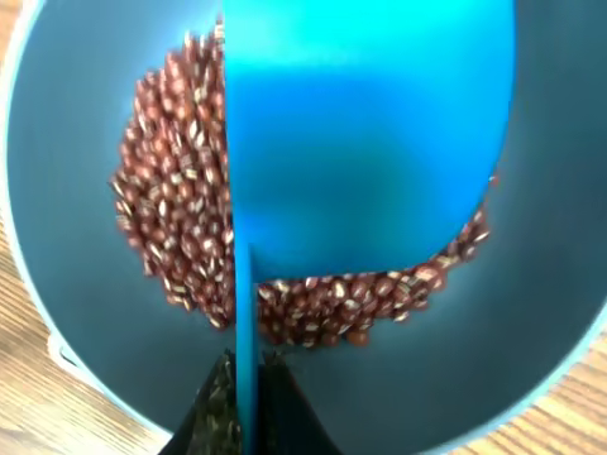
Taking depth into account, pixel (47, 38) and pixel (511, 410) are 15.8 cm apart.
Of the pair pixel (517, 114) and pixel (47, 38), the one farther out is pixel (517, 114).
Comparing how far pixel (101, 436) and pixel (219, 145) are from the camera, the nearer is pixel (219, 145).
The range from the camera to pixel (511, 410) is 10.3 cm.
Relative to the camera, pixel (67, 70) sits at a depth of 12.0 cm.
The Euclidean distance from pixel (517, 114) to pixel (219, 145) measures 10.0 cm.
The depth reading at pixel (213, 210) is 15.2 cm.
